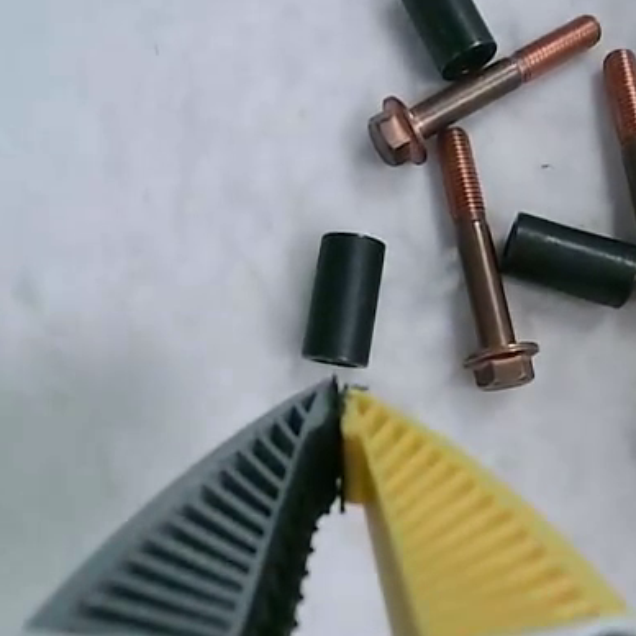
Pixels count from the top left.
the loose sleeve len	0.035 meters
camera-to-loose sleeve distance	0.191 meters
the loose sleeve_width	0.017 meters
